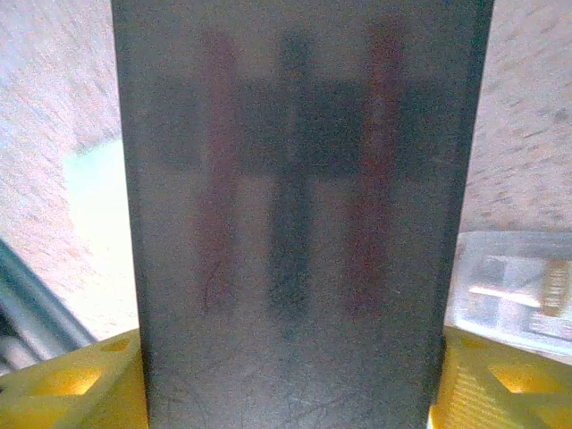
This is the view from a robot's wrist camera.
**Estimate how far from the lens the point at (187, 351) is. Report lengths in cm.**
It's 7.5 cm away.

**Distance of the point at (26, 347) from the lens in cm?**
26.8 cm from the camera.

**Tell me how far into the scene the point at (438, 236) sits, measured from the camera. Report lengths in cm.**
About 6.7 cm.

